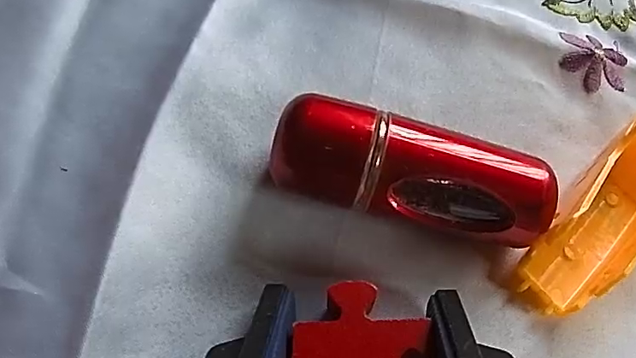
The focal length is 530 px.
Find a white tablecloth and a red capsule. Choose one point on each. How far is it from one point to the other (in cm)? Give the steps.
White tablecloth: pixel (20, 167), depth ≈ 12.1 cm
Red capsule: pixel (414, 171), depth ≈ 11.9 cm
Difference in the image plane ≈ 10.4 cm
Depth difference = 12.1 − 11.9 = 0.2 cm
Distance = √(difference in the image plane² + depth difference²) = √(10.4² + 0.2²) = 10.4 cm
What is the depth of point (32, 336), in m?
0.103
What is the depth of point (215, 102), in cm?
14.0
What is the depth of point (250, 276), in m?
0.122
